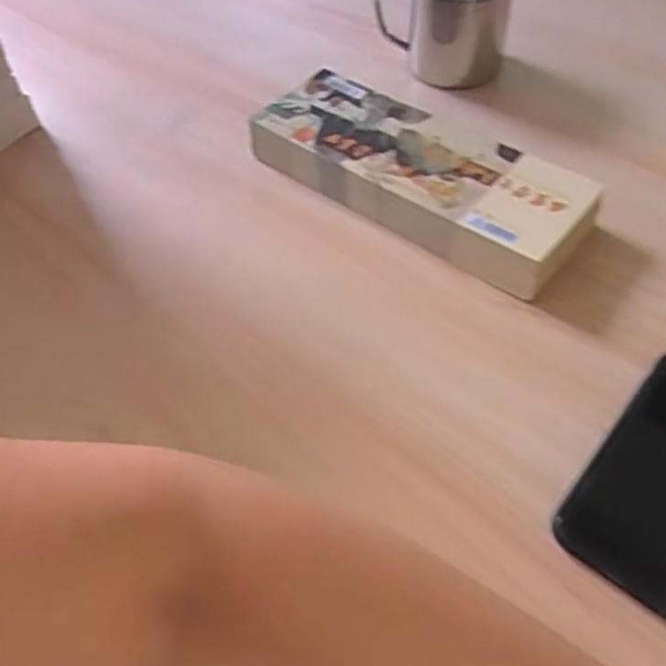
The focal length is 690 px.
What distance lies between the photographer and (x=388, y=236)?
516mm

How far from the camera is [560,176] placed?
1.631 feet

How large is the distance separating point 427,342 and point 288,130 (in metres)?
0.22

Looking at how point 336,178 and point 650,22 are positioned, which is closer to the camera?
point 336,178

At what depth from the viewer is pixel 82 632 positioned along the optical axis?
0.664 ft

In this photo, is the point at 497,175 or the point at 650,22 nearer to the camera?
the point at 497,175

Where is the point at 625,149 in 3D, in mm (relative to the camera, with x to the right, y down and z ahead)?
(233, -147, 551)

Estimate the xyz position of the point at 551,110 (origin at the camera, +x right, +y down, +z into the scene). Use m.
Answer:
(0.184, -0.188, 0.578)

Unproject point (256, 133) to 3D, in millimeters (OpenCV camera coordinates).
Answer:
(-63, -165, 561)

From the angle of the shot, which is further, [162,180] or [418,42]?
[418,42]

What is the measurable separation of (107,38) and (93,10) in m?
0.07

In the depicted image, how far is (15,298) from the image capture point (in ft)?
1.70

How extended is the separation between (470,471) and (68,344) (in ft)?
0.95

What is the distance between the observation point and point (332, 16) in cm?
71.2

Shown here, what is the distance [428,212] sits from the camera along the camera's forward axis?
491 mm

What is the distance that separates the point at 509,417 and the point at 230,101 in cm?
39.2

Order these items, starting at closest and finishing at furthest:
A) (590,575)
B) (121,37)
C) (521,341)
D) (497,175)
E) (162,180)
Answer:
(590,575) < (521,341) < (497,175) < (162,180) < (121,37)

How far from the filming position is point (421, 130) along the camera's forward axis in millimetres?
540

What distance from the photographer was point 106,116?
2.136 feet

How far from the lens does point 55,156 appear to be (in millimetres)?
595

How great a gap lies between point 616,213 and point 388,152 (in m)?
0.17

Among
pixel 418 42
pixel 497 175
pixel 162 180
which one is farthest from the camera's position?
pixel 418 42

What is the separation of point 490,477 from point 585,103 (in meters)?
0.35
